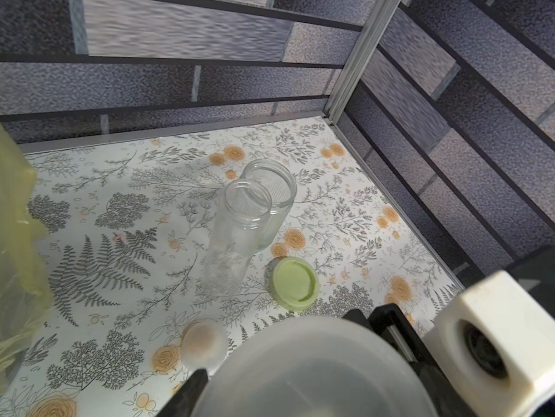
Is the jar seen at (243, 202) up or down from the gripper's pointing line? down
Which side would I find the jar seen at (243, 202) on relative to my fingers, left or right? left
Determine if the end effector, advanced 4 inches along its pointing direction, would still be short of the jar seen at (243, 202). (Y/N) Y
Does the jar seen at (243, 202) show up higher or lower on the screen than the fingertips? higher
